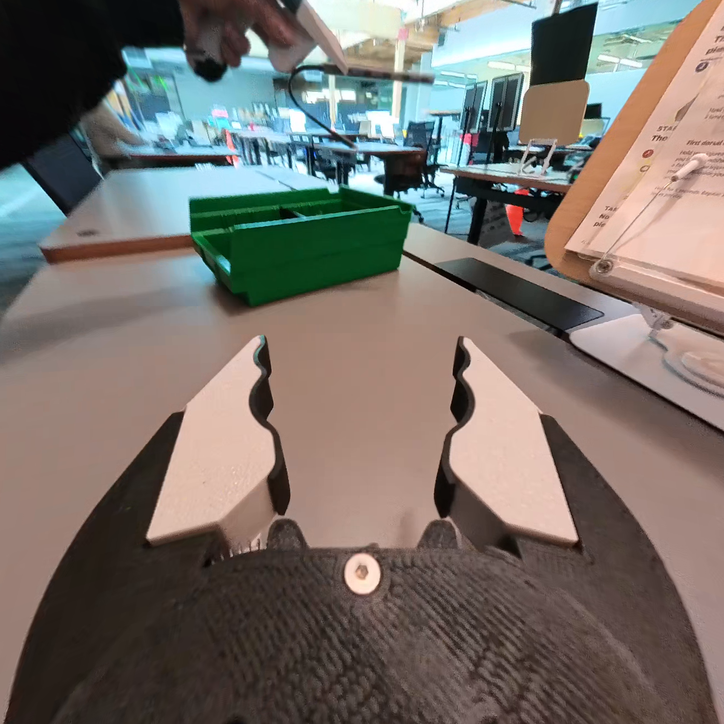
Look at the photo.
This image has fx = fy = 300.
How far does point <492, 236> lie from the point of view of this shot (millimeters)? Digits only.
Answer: 2598
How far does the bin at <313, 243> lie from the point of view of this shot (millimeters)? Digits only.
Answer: 398
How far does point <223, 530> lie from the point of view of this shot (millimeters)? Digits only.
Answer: 61
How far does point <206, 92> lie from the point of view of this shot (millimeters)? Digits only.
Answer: 4817
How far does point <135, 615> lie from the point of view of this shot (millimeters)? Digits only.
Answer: 48
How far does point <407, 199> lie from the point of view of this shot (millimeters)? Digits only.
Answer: 4875
